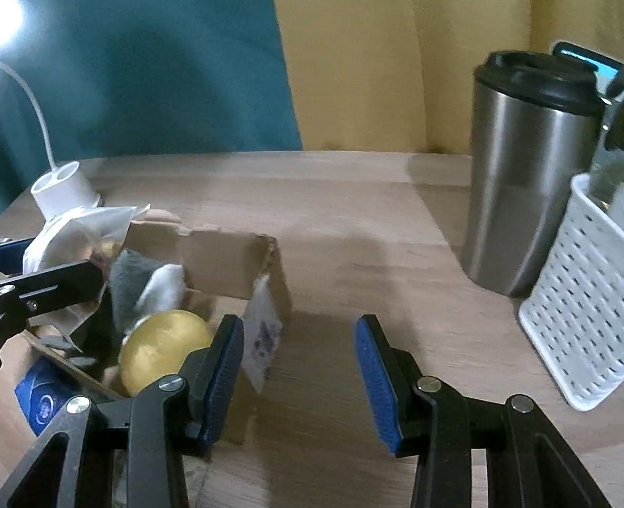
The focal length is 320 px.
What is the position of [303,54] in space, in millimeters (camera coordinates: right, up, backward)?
(-8, 221, -310)

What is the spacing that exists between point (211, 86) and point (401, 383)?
0.41m

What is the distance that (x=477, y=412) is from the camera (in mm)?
72

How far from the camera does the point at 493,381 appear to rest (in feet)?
0.56

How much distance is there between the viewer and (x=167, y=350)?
14.6cm

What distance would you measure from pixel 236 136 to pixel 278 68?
0.13 meters

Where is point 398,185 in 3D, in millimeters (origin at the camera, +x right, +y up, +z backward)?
(95, 73, -337)

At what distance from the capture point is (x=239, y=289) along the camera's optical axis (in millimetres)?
240

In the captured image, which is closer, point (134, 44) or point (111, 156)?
point (134, 44)

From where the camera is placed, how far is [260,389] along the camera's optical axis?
0.20m

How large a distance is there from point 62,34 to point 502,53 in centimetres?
59.5

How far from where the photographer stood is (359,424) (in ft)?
0.56

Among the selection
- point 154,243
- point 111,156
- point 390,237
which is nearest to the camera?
point 154,243

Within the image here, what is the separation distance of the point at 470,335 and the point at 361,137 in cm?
27.8

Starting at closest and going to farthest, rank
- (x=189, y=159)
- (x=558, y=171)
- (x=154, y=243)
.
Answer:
(x=558, y=171)
(x=154, y=243)
(x=189, y=159)

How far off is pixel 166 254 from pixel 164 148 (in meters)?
0.32

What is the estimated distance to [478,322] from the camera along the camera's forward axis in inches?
8.10

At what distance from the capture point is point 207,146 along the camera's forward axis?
45.3 centimetres

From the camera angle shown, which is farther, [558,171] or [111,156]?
[111,156]

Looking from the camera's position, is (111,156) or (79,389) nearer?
(79,389)

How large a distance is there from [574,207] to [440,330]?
122 millimetres

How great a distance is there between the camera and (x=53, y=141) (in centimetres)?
50.6

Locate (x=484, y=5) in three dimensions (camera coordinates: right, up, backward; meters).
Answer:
(0.189, 0.261, -0.231)
